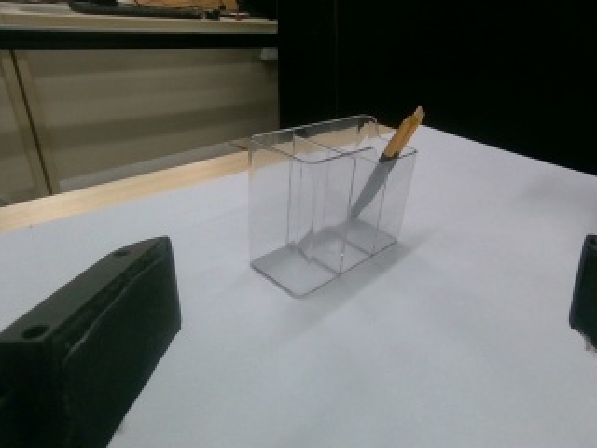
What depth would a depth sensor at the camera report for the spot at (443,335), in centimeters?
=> It's roughly 25.8 cm from the lens.
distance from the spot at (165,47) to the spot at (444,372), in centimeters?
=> Best guess: 107.4 cm.
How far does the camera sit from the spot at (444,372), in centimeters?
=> About 23.2 cm.
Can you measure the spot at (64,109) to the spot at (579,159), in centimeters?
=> I'd say 153.4 cm.
